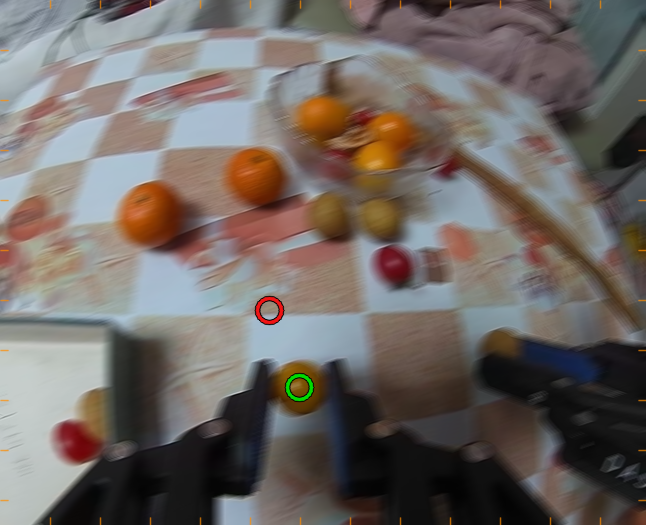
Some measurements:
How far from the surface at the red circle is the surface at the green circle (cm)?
Roughly 6.4 cm.
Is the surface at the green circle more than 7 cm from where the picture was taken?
Yes.
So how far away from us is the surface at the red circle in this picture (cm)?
Roughly 16.5 cm.
